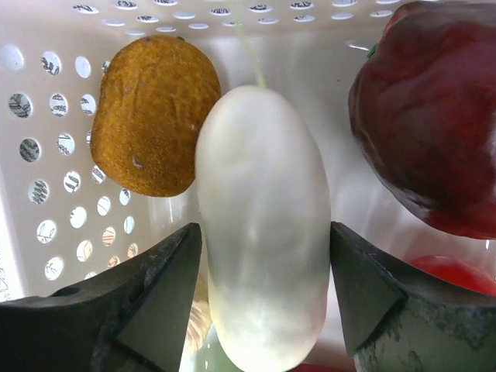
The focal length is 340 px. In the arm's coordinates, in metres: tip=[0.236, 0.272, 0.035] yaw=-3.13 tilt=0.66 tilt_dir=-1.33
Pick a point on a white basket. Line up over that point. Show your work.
White basket: at (5, 34)
Spot straight below the gripper: (264, 230)
Offset right in the picture: about -0.073 m
Offset up in the picture: about 0.076 m
Picture right, in the arm's axes = (cos(yaw), sin(yaw)) = (cos(-3.13), sin(-3.13)) = (-1.000, -0.012)
Picture up, in the arm's axes = (-sin(yaw), cos(yaw)) = (0.012, -1.000)
Move = offset right * picture right + offset up * picture up = -0.073 * (-1.000, -0.012) + 0.076 * (0.012, -1.000) = (0.074, -0.075) m
New position = tip + move = (0.236, 0.272) + (0.074, -0.075) = (0.310, 0.197) m
Distance to move = sqrt(0.074^2 + (-0.075)^2) = 0.105 m
Lined up before the move (within 0.02 m)? 0.105 >= 0.02, so no
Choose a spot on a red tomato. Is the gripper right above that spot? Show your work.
Red tomato: at (455, 270)
Spot straight below the gripper: (264, 230)
Offset right in the picture: about 0.079 m
Offset up in the picture: about -0.012 m
Picture right, in the arm's axes = (cos(yaw), sin(yaw)) = (cos(-3.13), sin(-3.13)) = (-1.000, -0.012)
Picture up, in the arm's axes = (-sin(yaw), cos(yaw)) = (0.012, -1.000)
Move = offset right * picture right + offset up * picture up = 0.079 * (-1.000, -0.012) + (-0.012) * (0.012, -1.000) = (-0.079, 0.011) m
New position = tip + move = (0.236, 0.272) + (-0.079, 0.011) = (0.157, 0.283) m
Distance to move = sqrt((-0.079)^2 + 0.011^2) = 0.080 m
Lined up (within 0.02 m)? 0.080 >= 0.02, so no
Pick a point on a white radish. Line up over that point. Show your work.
White radish: at (261, 174)
Spot straight below the gripper: (264, 230)
Offset right in the picture: about 0.006 m
Offset up in the picture: about 0.033 m
Picture right, in the arm's axes = (cos(yaw), sin(yaw)) = (cos(-3.13), sin(-3.13)) = (-1.000, -0.012)
Picture up, in the arm's axes = (-sin(yaw), cos(yaw)) = (0.012, -1.000)
Move = offset right * picture right + offset up * picture up = 0.006 * (-1.000, -0.012) + 0.033 * (0.012, -1.000) = (-0.006, -0.033) m
New position = tip + move = (0.236, 0.272) + (-0.006, -0.033) = (0.230, 0.239) m
Distance to move = sqrt((-0.006)^2 + (-0.033)^2) = 0.034 m
Lined up before the move (within 0.02 m)? 0.034 >= 0.02, so no
